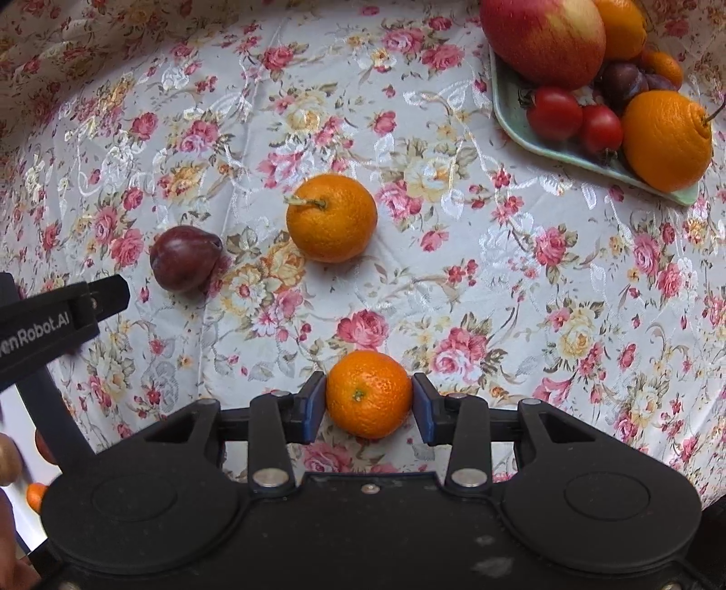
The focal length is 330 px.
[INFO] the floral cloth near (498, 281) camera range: 6.8 inches
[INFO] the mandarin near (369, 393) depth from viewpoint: 4.7 inches
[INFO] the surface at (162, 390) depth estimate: 6.8 inches
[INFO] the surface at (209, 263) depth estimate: 6.3 inches
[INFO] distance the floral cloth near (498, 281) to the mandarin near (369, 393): 3.8 inches
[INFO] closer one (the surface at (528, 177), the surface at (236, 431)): The surface at (236, 431)
